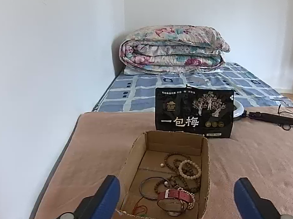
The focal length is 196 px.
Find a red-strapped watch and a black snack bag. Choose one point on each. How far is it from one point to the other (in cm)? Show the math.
Red-strapped watch: pixel (175, 196), depth ~ 32.7 cm
Black snack bag: pixel (195, 114), depth ~ 57.7 cm
Gap in the image plane ~ 17.1 cm
Depth gap = 57.7 - 32.7 = 25.0 cm
Total distance = sqrt(gap in the image plane**2 + depth gap**2) = sqrt(17.1**2 + 25.0**2) = 30.3 cm
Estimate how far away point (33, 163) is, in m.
0.374
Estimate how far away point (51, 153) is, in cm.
46.5
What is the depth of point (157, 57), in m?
1.223
